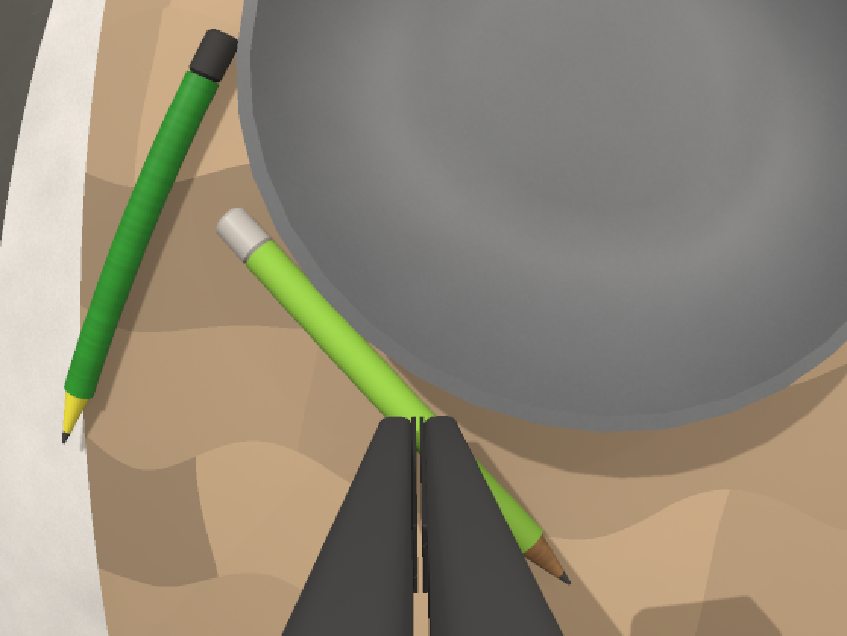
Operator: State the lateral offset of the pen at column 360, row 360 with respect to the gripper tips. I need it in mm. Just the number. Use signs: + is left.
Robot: 13
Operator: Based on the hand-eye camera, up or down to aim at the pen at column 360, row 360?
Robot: up
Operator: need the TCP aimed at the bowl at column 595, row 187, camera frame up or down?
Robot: up
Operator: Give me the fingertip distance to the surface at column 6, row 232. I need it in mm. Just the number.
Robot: 135
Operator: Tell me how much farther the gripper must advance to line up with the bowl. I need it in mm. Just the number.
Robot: 17
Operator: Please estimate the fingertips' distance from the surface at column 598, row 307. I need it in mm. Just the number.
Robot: 48
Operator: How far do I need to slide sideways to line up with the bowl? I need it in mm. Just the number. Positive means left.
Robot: -38
